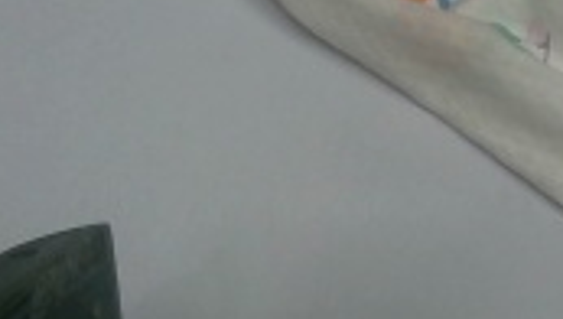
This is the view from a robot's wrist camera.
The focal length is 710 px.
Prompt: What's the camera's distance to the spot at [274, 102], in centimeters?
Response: approx. 17.9 centimeters

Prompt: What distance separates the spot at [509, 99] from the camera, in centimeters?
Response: approx. 17.3 centimeters

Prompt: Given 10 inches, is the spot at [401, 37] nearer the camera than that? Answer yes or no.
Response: yes

